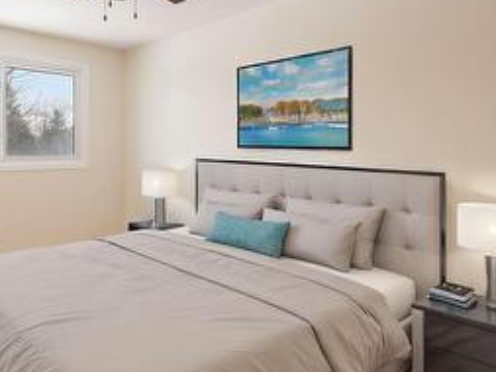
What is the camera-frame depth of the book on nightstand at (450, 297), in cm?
234.9
